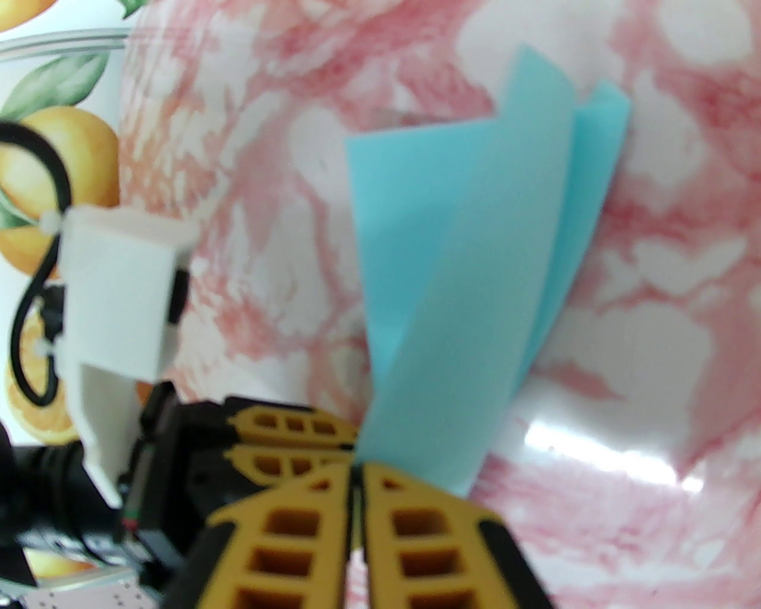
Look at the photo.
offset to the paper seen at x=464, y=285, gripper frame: Right 1.9 cm, up 5.0 cm and forward 1.3 cm.
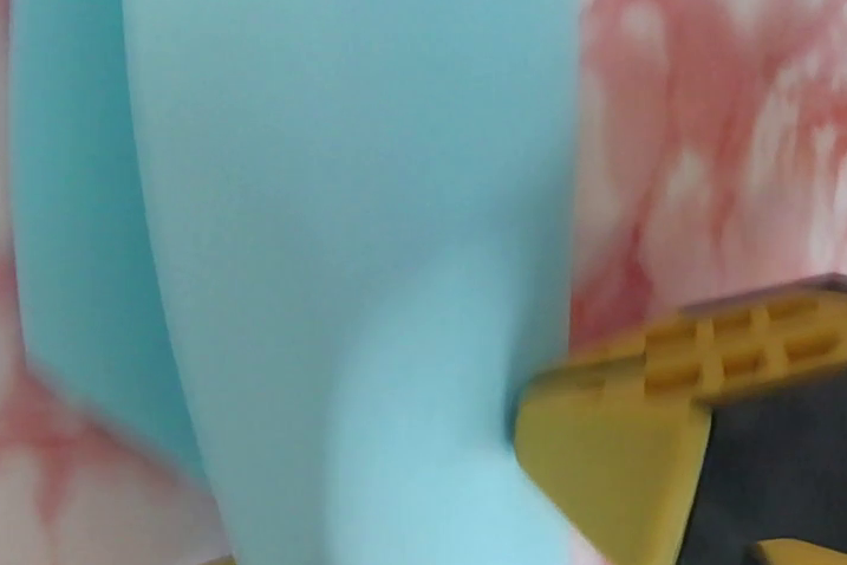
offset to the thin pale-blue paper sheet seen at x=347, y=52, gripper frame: Left 1.9 cm, up 4.8 cm and forward 5.1 cm.
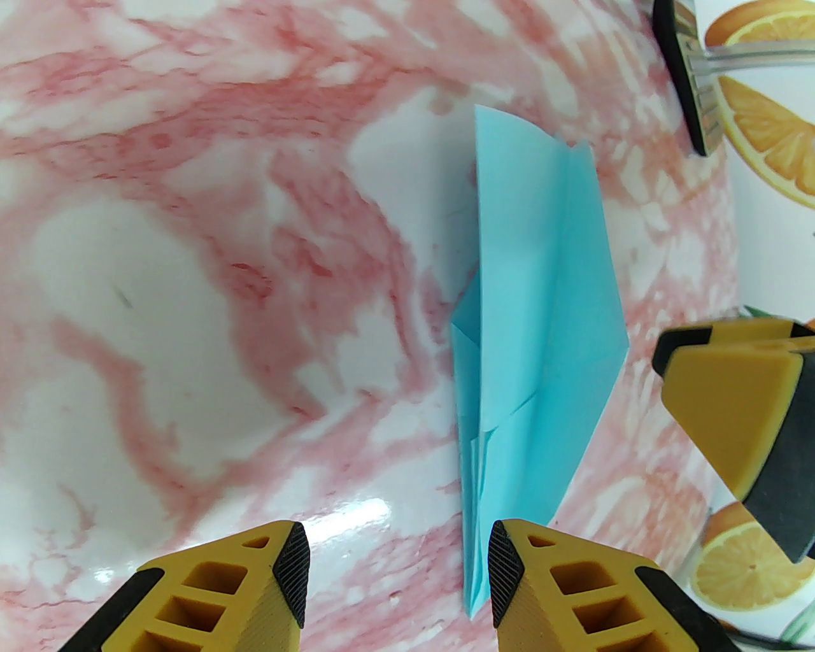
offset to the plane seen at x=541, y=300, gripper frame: Right 6.0 cm, up 2.5 cm and forward 7.1 cm.
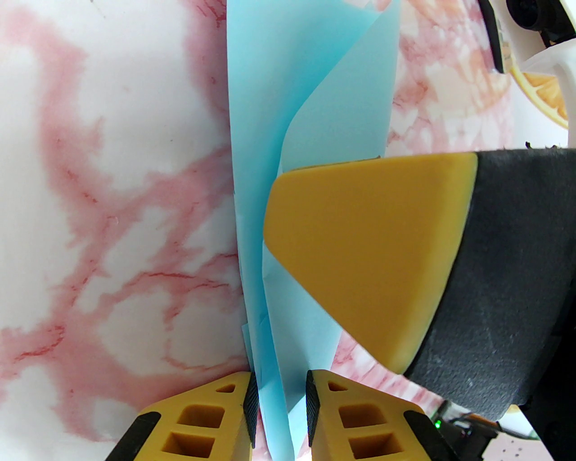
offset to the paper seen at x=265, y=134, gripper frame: Right 0.2 cm, up 7.1 cm and forward 1.3 cm.
